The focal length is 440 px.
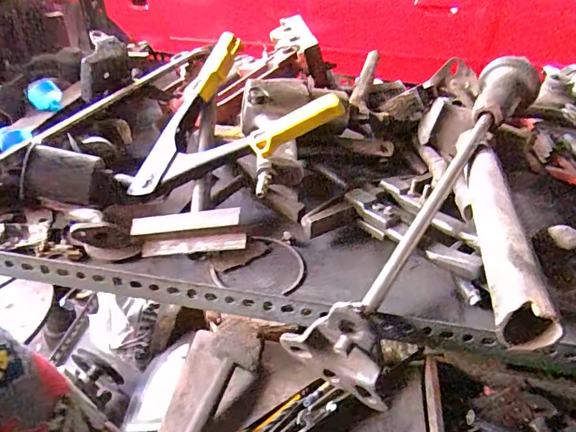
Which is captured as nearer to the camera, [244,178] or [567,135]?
[244,178]

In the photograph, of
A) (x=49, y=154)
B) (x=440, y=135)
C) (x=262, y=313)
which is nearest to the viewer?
(x=262, y=313)

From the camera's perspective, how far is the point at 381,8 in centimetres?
177.9

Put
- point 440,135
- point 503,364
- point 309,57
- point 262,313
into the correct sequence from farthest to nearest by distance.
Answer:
point 503,364 > point 309,57 > point 440,135 > point 262,313

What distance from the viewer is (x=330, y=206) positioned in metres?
0.524

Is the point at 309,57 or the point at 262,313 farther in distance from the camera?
the point at 309,57

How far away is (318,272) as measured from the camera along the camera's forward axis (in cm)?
47.5

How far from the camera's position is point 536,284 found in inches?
13.06

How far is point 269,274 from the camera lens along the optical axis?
0.463 meters

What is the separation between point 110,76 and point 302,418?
1.976 ft

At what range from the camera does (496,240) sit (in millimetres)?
403

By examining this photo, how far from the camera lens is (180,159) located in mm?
494

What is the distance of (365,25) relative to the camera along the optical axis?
6.010 ft

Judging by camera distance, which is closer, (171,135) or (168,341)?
(171,135)

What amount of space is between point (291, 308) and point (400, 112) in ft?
1.223

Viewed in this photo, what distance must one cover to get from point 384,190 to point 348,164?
0.105 meters

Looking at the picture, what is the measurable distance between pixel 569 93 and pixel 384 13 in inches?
44.41

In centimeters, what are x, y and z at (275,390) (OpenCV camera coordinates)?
(-2.1, 28.5, 71.8)

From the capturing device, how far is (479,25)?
1.769 metres

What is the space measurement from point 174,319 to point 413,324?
59.4cm

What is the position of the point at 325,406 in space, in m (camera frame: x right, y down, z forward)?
(0.057, 0.290, 0.672)

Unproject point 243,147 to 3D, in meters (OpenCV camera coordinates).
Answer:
(-0.049, -0.075, 0.477)

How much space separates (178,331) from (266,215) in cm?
46.8
